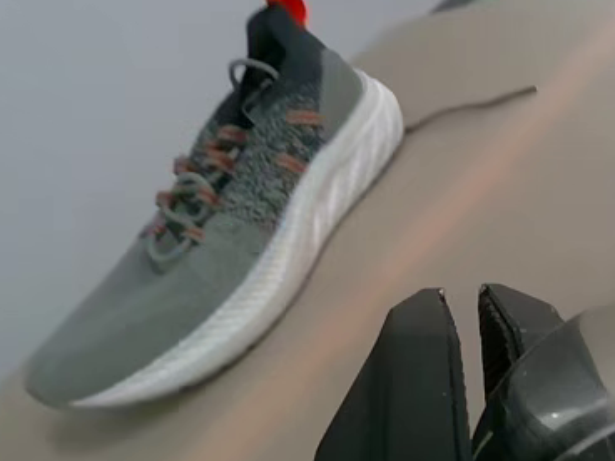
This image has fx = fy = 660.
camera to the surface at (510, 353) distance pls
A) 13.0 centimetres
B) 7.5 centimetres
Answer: B
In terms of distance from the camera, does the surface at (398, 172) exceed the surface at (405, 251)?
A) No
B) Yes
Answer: B
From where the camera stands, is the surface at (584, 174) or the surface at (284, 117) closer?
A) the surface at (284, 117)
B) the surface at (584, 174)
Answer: B
